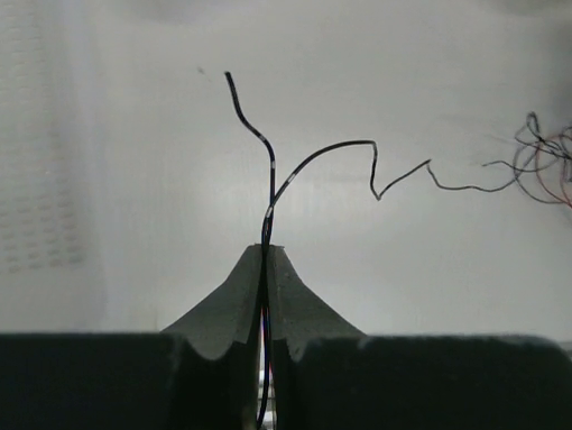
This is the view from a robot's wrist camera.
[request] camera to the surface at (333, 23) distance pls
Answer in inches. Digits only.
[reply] 15.6
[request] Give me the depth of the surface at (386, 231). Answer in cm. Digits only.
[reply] 42.6
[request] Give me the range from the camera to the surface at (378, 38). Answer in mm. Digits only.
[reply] 407
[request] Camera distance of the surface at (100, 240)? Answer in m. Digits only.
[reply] 0.367
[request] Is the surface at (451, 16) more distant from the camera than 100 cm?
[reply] Nope
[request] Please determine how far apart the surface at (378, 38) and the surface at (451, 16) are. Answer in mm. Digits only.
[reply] 79
